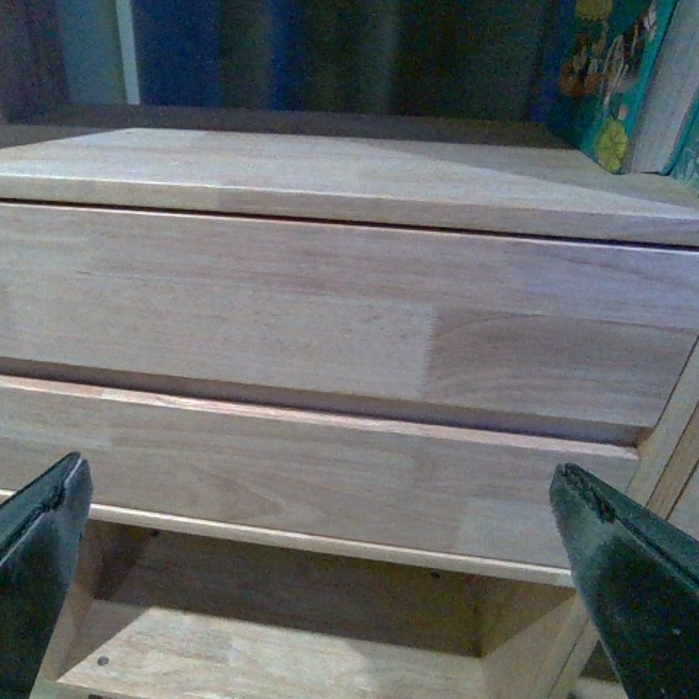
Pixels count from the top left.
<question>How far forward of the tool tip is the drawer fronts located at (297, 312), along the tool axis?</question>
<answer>Roughly 283 mm ahead of the tips.</answer>
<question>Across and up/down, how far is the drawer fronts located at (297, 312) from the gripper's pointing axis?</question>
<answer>The gripper should go 12 mm right and 104 mm down.</answer>
